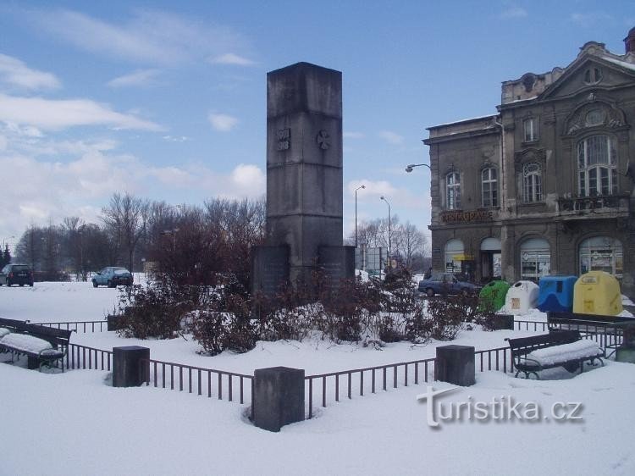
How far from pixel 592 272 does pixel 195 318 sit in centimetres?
1419

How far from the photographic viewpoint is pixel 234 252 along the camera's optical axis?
19391 millimetres

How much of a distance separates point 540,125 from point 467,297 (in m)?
24.8

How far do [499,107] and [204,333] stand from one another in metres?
31.1

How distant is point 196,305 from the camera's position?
14383 mm

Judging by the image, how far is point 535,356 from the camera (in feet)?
30.6

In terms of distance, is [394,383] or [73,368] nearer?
[394,383]

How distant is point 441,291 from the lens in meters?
14.9

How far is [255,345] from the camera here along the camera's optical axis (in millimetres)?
10891

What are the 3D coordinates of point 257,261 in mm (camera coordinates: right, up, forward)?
(-1386, -541, 14195)

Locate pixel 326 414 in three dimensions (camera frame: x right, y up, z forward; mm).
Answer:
(106, -2112, 7312)

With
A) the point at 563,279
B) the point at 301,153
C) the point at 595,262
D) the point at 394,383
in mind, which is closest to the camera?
the point at 394,383

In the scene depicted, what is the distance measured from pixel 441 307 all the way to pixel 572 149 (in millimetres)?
25444

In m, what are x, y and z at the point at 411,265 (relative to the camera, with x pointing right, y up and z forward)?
(2.17, -0.63, 14.05)

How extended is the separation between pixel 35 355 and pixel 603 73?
32.5 metres

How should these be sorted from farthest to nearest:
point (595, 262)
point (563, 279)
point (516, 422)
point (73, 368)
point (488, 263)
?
point (488, 263) → point (595, 262) → point (563, 279) → point (73, 368) → point (516, 422)

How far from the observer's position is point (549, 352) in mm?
9539

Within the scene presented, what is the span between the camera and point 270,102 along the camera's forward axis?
51.5ft

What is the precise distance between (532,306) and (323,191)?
38.6 feet

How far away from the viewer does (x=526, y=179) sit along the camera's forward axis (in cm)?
3684

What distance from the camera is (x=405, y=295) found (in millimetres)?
12836

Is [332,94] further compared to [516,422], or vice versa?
[332,94]
